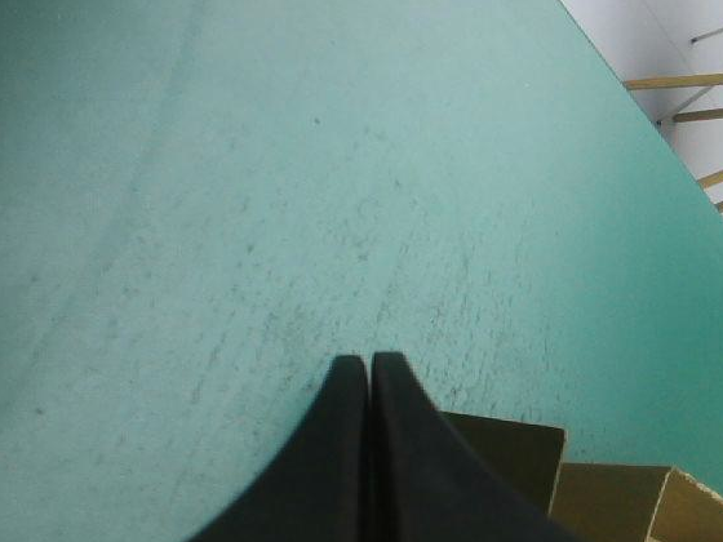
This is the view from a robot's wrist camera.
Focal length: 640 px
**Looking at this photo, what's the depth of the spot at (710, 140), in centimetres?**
About 233.5 cm.

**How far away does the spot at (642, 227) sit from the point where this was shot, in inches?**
About 23.4 in.

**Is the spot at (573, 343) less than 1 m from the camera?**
Yep.

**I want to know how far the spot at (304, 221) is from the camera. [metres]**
About 0.341 m.

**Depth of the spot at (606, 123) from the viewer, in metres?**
About 0.565 m.

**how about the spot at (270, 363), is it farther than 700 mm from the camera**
Nope.

